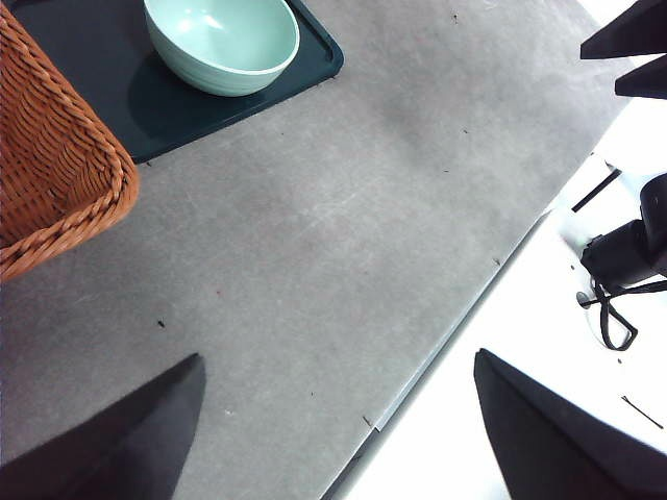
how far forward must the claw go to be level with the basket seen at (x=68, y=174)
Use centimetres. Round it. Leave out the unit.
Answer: 18
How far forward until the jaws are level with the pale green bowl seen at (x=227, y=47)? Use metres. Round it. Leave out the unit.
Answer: 0.36
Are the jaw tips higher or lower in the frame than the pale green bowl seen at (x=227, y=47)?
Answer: lower
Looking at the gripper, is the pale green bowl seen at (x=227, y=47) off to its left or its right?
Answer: left
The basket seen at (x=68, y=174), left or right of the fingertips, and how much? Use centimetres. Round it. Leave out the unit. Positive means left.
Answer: +17
